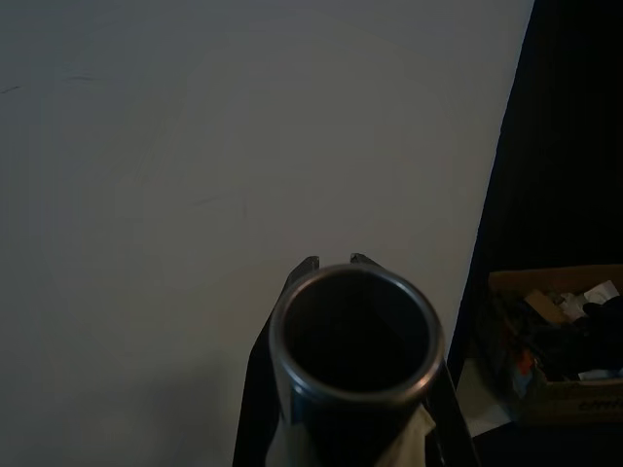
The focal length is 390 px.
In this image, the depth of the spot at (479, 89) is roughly 0.315 meters.
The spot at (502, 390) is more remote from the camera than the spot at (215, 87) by 0.578 meters.
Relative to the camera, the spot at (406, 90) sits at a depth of 0.297 meters.
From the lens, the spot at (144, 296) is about 0.333 meters away.
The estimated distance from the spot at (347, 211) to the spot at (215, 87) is 0.155 meters.
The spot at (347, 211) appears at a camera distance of 0.349 meters.
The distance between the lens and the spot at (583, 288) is 0.883 meters.
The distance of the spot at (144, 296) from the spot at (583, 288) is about 0.947 meters.
